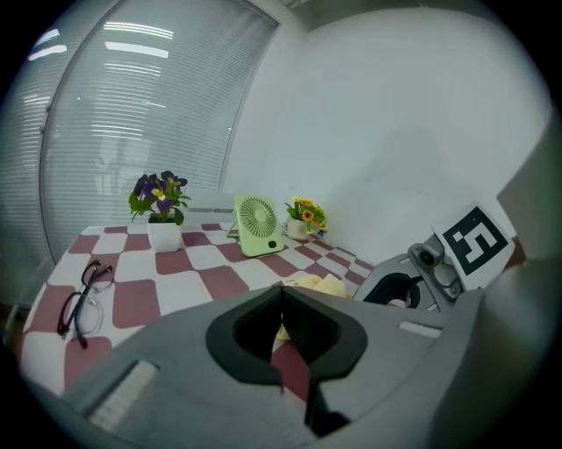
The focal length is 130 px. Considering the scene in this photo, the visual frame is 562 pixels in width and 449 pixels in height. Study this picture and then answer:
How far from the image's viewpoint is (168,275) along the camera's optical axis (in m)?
0.167

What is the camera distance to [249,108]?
2.181 feet

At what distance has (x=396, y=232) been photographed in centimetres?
39.0

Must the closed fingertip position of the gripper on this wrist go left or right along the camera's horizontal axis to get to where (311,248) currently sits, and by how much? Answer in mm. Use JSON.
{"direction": "right", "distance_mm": 98}

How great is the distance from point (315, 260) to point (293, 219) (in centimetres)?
18.0

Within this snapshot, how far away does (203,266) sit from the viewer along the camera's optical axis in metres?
0.221

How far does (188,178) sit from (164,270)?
0.625 m

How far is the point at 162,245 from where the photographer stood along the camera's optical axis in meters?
0.202

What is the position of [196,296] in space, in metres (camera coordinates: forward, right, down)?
(0.154, -0.120, 0.105)

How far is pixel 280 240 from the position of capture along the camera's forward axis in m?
0.368

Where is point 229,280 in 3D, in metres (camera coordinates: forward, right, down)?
(0.210, -0.089, 0.099)

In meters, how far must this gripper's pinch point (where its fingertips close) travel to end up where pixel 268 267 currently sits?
0.178

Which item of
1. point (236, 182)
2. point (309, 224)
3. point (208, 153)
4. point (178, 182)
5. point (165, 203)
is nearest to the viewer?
point (165, 203)

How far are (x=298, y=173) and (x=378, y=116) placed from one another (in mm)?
475

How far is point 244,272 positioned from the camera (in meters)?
0.242

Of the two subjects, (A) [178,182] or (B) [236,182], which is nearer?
(A) [178,182]

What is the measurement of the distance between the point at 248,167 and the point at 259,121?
328mm

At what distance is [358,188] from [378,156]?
0.158 meters

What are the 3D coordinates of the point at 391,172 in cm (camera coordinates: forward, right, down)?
(39.6, 41.5, -19.2)

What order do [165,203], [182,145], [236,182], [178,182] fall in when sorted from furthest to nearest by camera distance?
[236,182], [182,145], [178,182], [165,203]

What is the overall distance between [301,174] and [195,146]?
59.3 cm

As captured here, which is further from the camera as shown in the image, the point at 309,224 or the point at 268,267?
the point at 309,224

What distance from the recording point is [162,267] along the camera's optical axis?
0.588 feet

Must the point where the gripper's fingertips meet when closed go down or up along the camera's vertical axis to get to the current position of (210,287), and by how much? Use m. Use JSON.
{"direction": "down", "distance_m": 0.047}

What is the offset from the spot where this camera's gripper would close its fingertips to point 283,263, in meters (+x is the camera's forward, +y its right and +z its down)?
(0.200, -0.003, 0.044)

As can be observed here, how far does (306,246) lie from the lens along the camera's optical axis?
1.492 feet

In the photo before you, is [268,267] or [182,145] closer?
[268,267]
